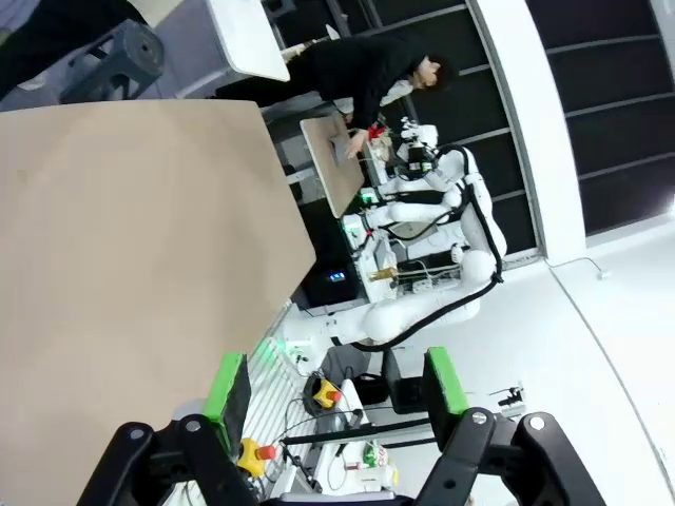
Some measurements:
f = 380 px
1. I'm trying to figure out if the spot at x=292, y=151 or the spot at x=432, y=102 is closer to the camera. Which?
Should be the spot at x=292, y=151.
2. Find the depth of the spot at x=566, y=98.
The camera is 3.95 m from the spot at x=566, y=98.
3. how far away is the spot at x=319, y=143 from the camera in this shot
2.14 m from the camera.
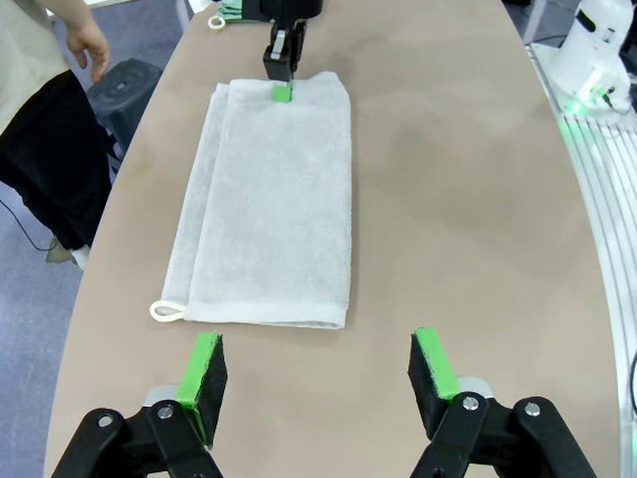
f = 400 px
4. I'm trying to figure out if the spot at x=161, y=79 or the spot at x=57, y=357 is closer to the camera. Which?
Should be the spot at x=161, y=79.
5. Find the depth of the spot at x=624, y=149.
The camera is 0.65 m from the spot at x=624, y=149.
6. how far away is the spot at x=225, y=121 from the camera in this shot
0.50 m from the camera.
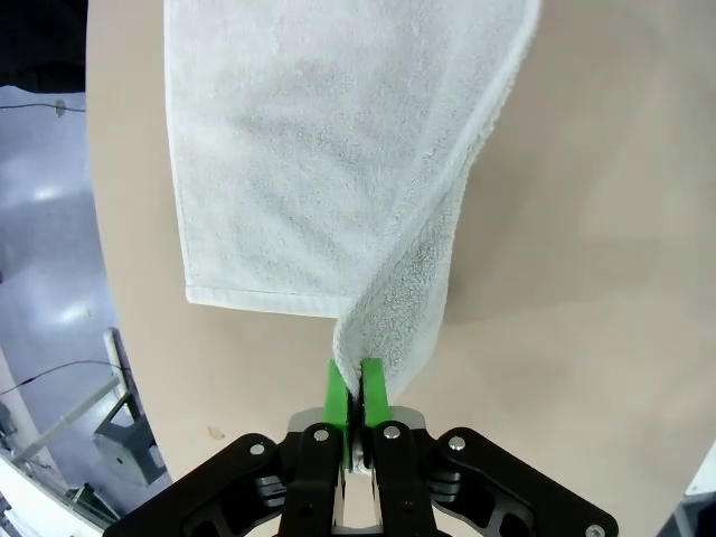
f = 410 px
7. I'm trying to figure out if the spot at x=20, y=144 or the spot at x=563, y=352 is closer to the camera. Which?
Should be the spot at x=563, y=352.
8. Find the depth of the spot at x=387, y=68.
The camera is 0.23 m from the spot at x=387, y=68.
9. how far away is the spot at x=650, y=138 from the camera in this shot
0.20 m from the camera.
